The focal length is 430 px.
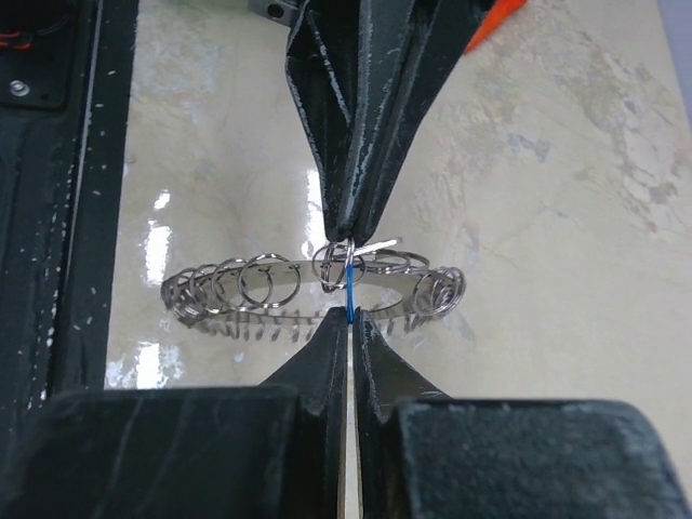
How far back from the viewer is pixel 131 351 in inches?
14.06

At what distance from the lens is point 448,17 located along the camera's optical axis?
0.12m

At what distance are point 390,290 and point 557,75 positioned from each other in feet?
1.23

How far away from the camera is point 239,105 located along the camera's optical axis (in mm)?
434

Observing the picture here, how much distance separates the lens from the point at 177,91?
423 millimetres

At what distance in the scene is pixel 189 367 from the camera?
36.4 centimetres

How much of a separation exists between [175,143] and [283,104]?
0.384 feet

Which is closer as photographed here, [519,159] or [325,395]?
[325,395]

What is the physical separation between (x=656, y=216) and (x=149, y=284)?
0.58 meters

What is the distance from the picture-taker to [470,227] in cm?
45.9

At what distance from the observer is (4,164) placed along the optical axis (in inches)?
14.38

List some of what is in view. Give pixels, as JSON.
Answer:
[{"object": "keyring", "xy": [269, 284]}]

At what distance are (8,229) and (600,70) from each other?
697 millimetres

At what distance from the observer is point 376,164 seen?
131 mm

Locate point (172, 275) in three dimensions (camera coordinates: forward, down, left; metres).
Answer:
(0.379, 0.008, 0.163)

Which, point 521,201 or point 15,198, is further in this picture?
point 521,201

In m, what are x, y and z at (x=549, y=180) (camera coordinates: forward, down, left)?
(0.500, -0.102, -0.231)

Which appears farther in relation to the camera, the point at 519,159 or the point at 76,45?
the point at 519,159
